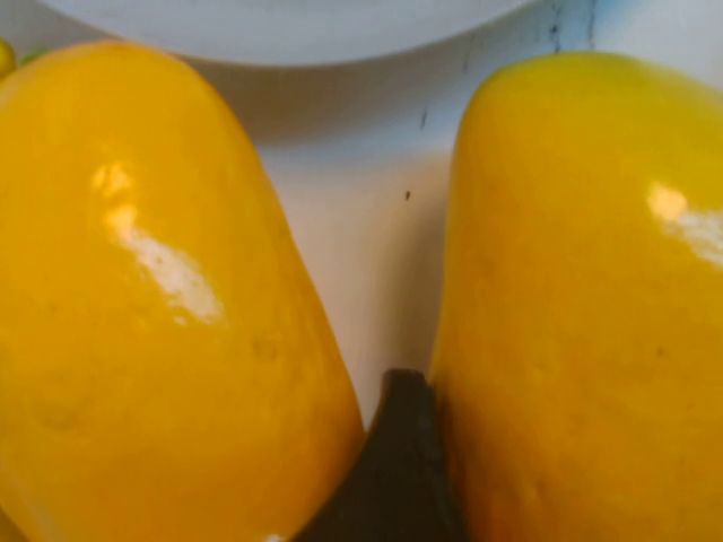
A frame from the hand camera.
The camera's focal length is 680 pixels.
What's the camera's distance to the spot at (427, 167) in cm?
approx. 14.9 cm
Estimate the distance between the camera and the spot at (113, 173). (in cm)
approx. 9.9 cm
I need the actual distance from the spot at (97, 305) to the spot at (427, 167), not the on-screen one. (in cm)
approx. 8.0 cm
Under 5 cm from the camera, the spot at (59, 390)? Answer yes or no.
no
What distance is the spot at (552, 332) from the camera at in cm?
approx. 8.8 cm
